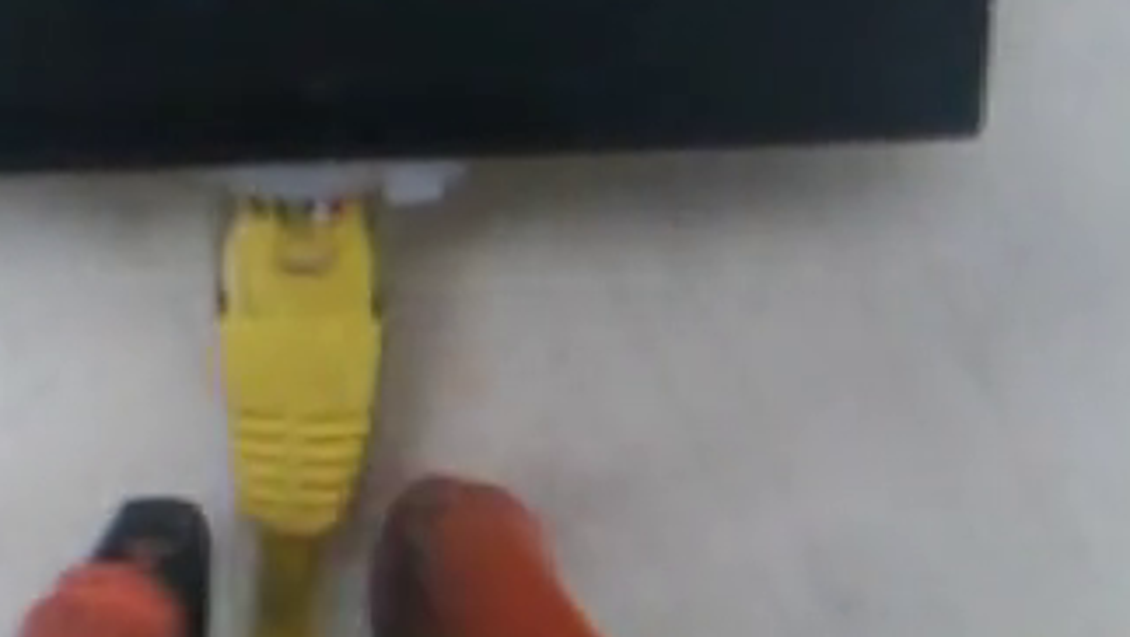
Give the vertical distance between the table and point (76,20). approximately 26 mm
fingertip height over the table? approximately 18 mm
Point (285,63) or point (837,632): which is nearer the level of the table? point (837,632)
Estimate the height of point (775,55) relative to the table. approximately 25 mm
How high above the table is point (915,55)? approximately 25 mm
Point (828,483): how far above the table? approximately 0 mm
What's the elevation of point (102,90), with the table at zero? approximately 26 mm
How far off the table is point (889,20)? approximately 25 mm
